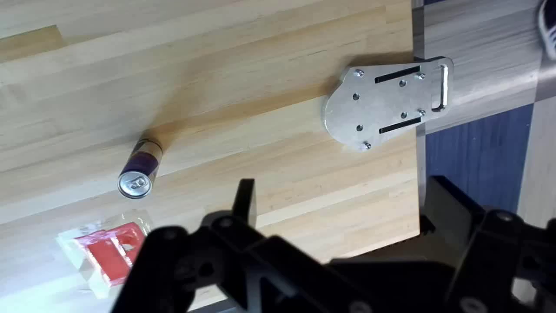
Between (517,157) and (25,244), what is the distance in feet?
7.605

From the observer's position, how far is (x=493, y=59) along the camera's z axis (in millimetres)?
1499

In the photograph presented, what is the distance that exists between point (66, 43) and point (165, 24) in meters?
0.160

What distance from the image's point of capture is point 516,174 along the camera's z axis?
197.0 cm

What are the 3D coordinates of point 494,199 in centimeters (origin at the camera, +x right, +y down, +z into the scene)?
(136.3, 26.6, 202.3)

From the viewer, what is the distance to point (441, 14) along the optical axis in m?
1.357

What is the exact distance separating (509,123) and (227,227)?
2127 mm

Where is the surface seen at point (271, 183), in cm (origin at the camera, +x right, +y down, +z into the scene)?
(-1.8, 5.7, 70.1)

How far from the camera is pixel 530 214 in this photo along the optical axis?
214.8 centimetres

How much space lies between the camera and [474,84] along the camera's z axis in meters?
1.537

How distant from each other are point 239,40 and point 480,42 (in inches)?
53.31

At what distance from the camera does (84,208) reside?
25.22 inches

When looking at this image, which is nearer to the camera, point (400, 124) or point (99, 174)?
point (99, 174)

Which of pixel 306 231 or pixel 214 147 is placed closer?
pixel 214 147

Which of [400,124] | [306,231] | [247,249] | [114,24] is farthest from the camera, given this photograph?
[306,231]

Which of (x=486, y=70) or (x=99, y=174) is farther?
(x=486, y=70)

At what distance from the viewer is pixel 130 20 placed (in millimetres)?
517

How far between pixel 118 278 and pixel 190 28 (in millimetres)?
575

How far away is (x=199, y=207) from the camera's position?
692 mm

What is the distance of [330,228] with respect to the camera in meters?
0.789

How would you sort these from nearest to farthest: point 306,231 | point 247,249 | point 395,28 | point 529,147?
point 247,249
point 395,28
point 306,231
point 529,147

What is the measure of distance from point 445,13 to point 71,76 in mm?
1422

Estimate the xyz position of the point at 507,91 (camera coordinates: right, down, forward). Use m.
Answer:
(1.140, -0.330, 1.599)
